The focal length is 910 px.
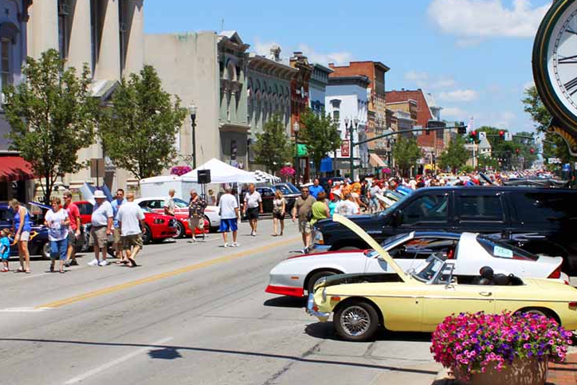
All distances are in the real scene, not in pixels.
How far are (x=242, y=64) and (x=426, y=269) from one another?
57860 millimetres

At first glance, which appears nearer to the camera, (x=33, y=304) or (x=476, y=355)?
(x=476, y=355)

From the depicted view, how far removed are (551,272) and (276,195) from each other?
20.5m

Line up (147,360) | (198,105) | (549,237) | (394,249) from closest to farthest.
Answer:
1. (147,360)
2. (394,249)
3. (549,237)
4. (198,105)

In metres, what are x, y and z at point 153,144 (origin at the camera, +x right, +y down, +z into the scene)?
(-6.73, -2.39, 45.71)

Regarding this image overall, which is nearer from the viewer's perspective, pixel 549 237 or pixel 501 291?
pixel 501 291

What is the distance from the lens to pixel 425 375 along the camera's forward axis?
10594 millimetres

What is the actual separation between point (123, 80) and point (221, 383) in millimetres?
40671

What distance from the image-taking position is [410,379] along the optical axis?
10.5 metres

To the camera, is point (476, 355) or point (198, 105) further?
point (198, 105)

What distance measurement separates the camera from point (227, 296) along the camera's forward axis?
17412 mm

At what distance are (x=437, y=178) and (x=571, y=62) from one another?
44048 millimetres

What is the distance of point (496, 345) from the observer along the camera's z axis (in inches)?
347

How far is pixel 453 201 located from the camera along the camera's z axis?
17431 mm

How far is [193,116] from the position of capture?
4834 centimetres

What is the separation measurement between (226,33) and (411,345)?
181 ft

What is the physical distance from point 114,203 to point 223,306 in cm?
987

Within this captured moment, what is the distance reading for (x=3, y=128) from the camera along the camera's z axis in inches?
1406

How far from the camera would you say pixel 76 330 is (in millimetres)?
13805

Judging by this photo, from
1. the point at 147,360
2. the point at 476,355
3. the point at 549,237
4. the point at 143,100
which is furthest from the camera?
the point at 143,100

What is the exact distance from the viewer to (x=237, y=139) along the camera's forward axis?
68226 millimetres

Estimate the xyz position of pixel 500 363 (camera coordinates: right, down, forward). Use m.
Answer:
(2.06, 1.66, 8.78)

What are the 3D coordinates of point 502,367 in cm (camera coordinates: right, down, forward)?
(207, 169, 879)
